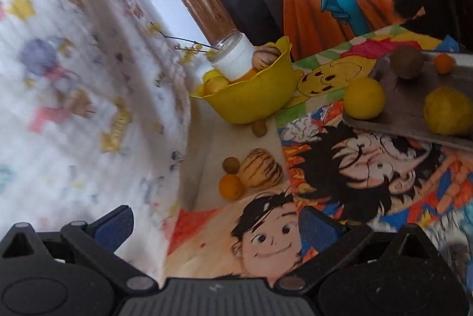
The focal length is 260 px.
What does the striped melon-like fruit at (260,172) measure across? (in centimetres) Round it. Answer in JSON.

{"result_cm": 5}

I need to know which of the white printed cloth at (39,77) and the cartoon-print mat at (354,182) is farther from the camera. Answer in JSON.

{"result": "cartoon-print mat"}

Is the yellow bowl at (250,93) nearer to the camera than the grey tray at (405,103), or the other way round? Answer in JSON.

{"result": "grey tray"}

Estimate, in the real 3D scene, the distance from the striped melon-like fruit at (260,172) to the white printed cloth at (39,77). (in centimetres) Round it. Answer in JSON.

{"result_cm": 25}

